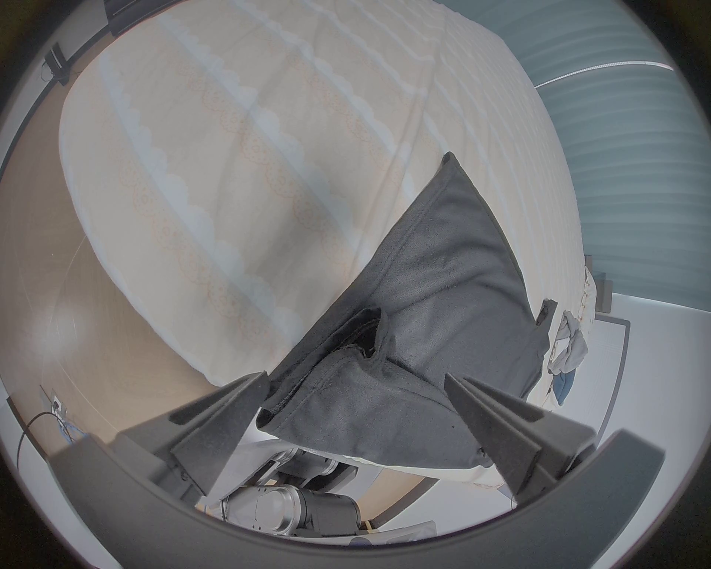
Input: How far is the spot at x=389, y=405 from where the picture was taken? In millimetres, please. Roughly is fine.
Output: 162 millimeters
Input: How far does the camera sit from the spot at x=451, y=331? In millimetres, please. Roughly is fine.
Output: 184 millimeters
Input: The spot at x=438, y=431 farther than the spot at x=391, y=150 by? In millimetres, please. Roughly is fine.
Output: 58 millimeters
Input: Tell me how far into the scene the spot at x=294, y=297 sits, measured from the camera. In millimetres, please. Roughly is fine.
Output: 125 millimeters
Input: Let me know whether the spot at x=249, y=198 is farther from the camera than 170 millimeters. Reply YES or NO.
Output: NO
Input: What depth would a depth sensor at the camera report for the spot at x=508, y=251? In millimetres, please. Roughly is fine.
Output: 215 millimeters
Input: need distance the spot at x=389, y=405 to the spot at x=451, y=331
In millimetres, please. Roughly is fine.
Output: 98 millimeters
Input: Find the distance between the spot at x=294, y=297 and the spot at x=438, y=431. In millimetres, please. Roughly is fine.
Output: 246 millimeters
